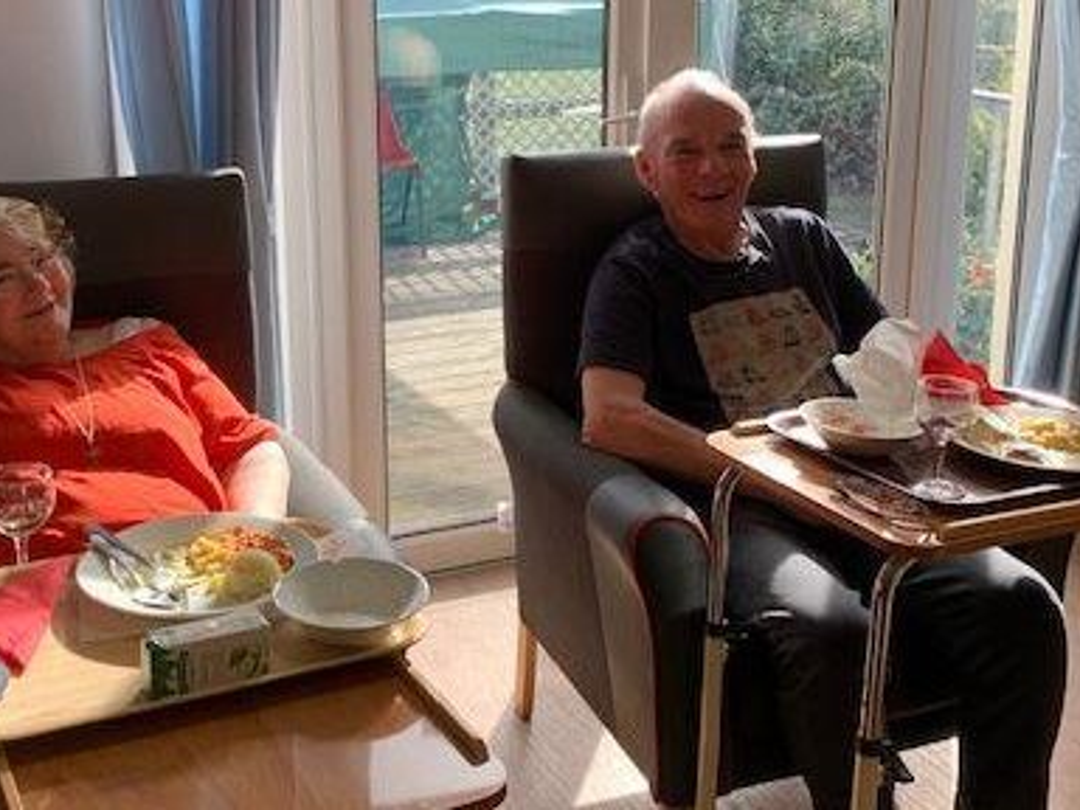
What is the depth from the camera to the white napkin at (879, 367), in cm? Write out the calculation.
Edge pixels: (886, 316), (886, 418)
Actual span parallel to the image plane ≈ 12.0 cm
Span in pixels = 418 - 316 = 102 px
Focal length ≈ 1430 px
Depth = focal length × actual span / span in pixels = 1430 × 12.0 / 102 = 168.2 cm
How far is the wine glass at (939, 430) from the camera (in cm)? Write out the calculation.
Edge pixels: (951, 376), (944, 500)
Actual span parallel to the image plane ≈ 14.8 cm
Span in pixels = √((951 - 944)² + (500 - 376)²) = 124 px
Depth = focal length × actual span / span in pixels = 1430 × 14.8 / 124 = 170.7 cm
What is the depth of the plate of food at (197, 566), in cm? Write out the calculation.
Edge pixels: (75, 583), (322, 551)
Actual span parallel to the image plane ≈ 27.0 cm
Span in pixels = √((322 - 75)² + (583 - 551)²) = 249 px
Depth = focal length × actual span / span in pixels = 1430 × 27.0 / 249 = 155.1 cm
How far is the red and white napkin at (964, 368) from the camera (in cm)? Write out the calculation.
Edge pixels: (927, 341), (1005, 403)
Actual span parallel to the image plane ≈ 12.7 cm
Span in pixels = √((1005 - 927)² + (403 - 341)²) = 100 px
Depth = focal length × actual span / span in pixels = 1430 × 12.7 / 100 = 181.6 cm
